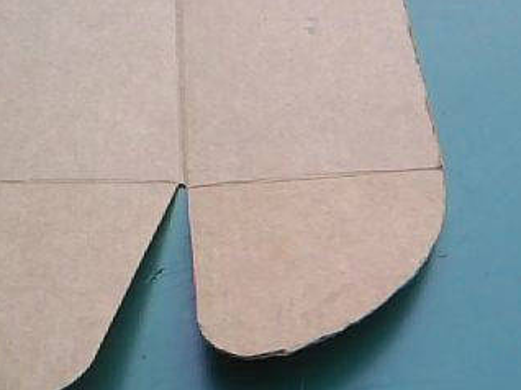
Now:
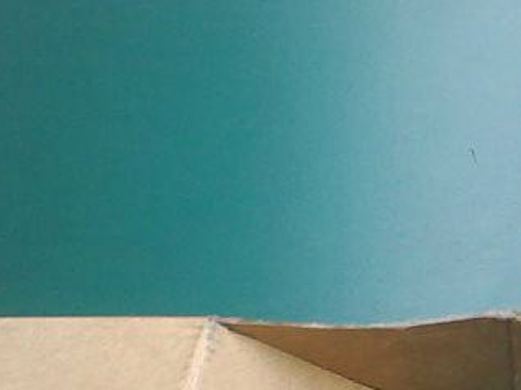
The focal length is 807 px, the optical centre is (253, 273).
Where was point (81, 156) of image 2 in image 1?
out of view
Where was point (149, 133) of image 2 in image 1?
out of view
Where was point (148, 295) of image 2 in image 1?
out of view
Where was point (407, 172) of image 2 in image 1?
out of view
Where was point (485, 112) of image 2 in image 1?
out of view
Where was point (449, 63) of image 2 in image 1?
out of view
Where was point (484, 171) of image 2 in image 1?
out of view
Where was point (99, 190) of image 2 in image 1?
out of view
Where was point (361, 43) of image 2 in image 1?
out of view
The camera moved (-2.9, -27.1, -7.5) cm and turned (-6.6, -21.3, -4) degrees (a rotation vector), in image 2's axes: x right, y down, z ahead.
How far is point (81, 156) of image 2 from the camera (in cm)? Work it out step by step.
Same point in image 1: out of view, so can't triangulate
Estimated depth ≈ 59.7 cm
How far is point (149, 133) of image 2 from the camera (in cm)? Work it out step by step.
Same point in image 1: out of view, so can't triangulate
Estimated depth ≈ 58.8 cm
